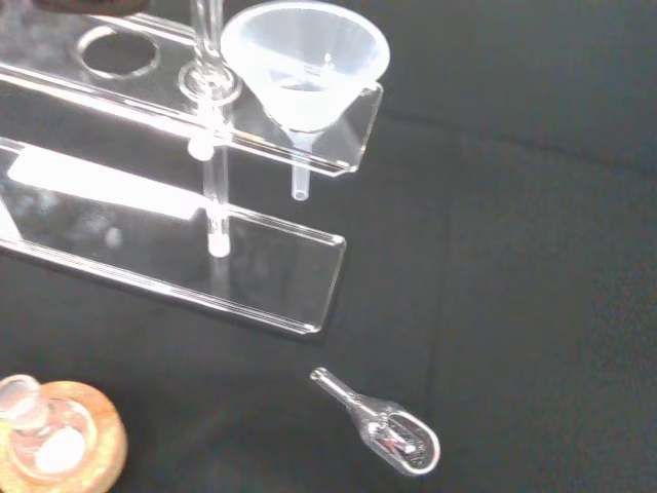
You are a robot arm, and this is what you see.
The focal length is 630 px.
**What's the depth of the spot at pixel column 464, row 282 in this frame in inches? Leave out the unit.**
21.4

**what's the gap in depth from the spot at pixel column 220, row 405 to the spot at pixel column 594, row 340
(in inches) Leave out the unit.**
3.0

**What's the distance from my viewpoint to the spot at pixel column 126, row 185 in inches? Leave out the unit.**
21.7

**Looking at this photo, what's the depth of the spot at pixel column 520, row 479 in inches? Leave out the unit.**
17.9

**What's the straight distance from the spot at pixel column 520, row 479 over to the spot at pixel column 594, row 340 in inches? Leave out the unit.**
5.7

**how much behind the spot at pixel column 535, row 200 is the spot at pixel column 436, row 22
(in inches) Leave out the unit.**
5.5

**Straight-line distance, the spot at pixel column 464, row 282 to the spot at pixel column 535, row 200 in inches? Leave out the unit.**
5.1

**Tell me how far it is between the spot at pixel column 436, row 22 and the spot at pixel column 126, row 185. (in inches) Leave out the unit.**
16.5

